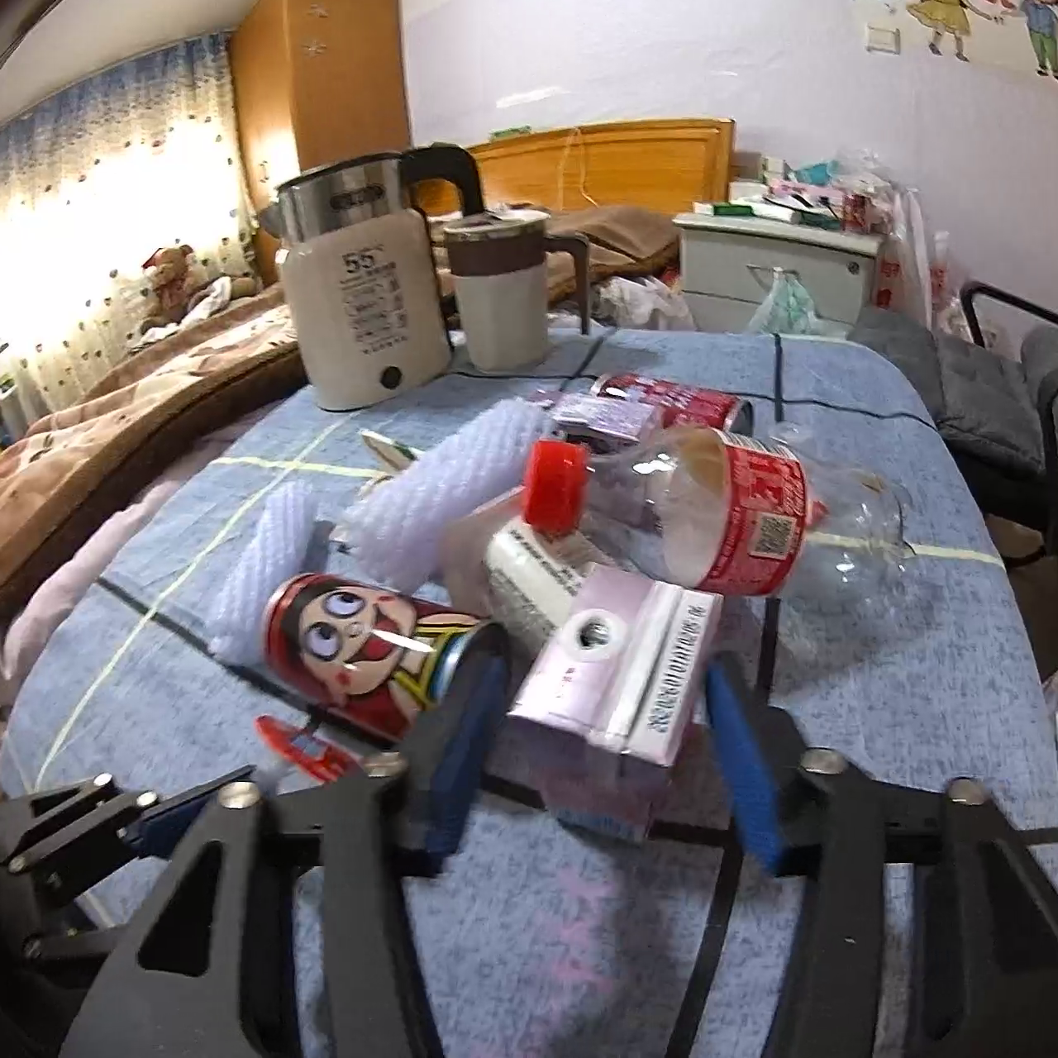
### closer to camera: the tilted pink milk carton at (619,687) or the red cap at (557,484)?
The tilted pink milk carton is nearer.

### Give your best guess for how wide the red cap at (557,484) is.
My estimate is 2.0 cm.

